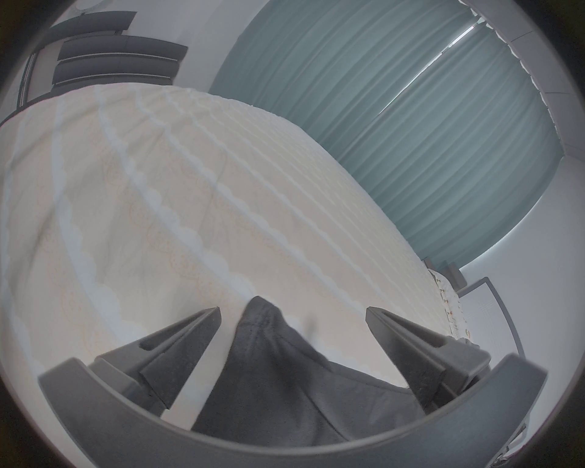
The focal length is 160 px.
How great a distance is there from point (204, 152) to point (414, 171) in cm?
144.4

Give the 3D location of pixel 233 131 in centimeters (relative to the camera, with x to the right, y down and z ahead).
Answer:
(-12.2, -21.8, 28.7)

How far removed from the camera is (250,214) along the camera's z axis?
17.6 cm

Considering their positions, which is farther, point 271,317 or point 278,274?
point 278,274

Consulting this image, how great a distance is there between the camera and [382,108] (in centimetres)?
90.3

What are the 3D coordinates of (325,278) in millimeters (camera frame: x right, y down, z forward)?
(42, 54, 189)

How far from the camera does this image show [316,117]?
1.126 metres

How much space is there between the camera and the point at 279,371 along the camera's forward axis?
0.089m

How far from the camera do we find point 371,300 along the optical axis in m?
0.226

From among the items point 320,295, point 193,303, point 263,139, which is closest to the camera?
point 193,303

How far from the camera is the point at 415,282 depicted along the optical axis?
509 millimetres

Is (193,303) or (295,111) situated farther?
(295,111)

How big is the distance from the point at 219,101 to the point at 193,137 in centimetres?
30.6

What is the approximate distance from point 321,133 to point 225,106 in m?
1.049

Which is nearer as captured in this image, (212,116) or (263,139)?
(212,116)

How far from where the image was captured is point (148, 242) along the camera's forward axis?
0.090 metres

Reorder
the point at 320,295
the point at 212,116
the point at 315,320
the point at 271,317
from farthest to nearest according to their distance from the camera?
1. the point at 212,116
2. the point at 320,295
3. the point at 315,320
4. the point at 271,317

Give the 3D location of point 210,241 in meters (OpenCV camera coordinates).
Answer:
(-0.069, 0.006, 0.126)

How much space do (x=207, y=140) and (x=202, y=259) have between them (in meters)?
0.205

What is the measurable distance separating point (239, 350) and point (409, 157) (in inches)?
58.77

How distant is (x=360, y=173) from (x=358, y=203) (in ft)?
2.659

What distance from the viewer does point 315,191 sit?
0.346m

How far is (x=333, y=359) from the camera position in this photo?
124 mm
